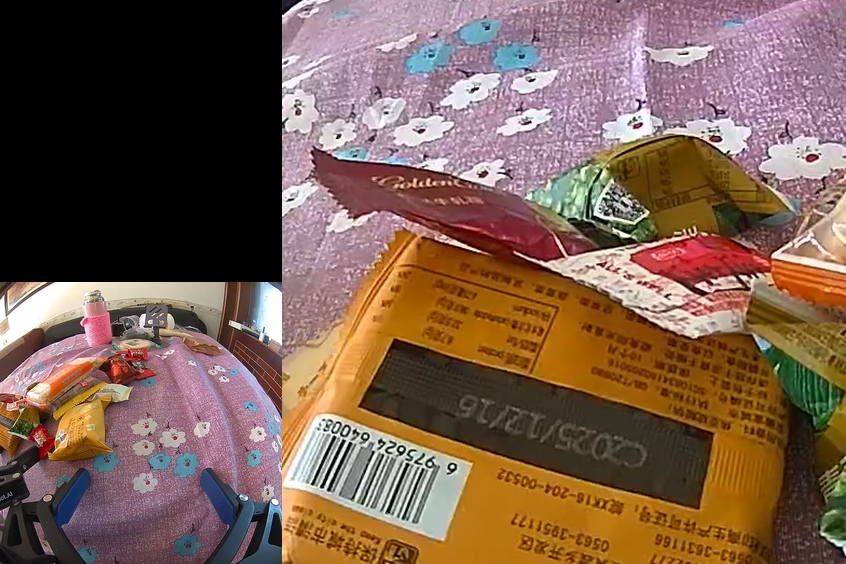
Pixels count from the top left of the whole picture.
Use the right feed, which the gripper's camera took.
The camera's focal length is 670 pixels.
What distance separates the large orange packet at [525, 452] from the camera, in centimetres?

Estimated at 10.2 centimetres.

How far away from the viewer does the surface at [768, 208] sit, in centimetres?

Close to 16.7 centimetres.

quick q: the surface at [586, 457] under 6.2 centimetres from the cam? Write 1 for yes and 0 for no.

0

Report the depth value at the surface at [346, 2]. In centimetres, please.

Roughly 51.4 centimetres.

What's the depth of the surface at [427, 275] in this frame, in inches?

It's 5.0 inches away.

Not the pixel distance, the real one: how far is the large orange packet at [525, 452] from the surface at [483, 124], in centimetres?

It comes to 17.8 centimetres.

